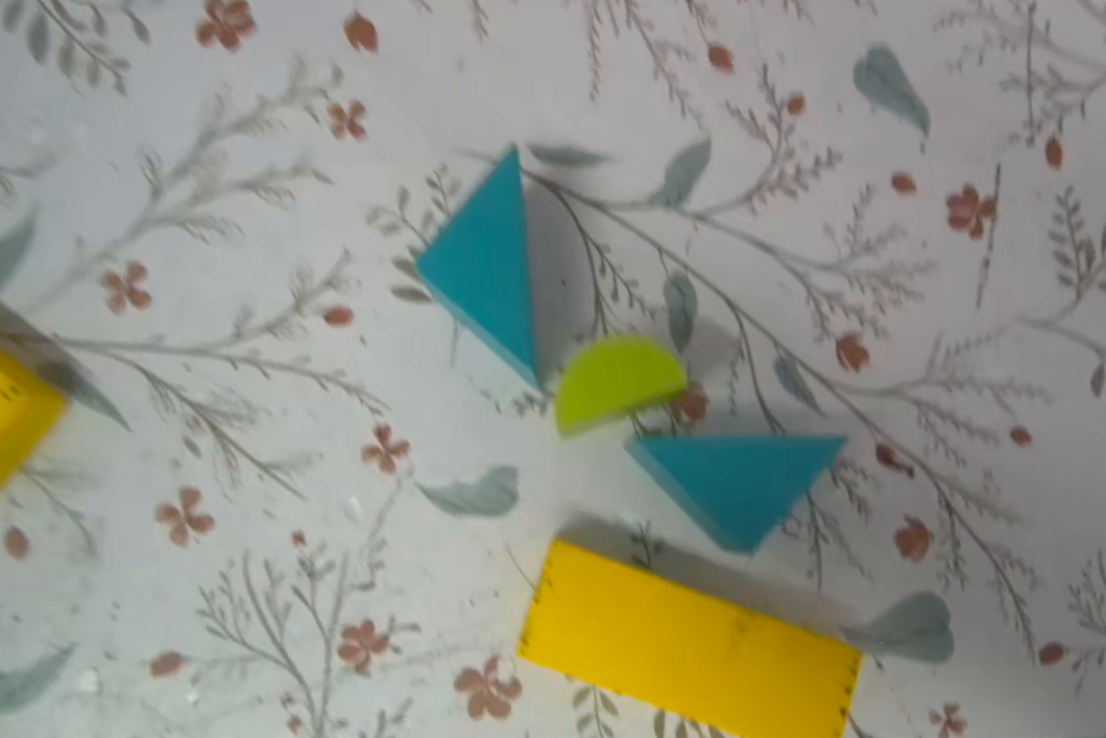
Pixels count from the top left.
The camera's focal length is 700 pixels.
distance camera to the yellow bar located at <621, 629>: 7 inches.
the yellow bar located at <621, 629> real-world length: 3 inches.
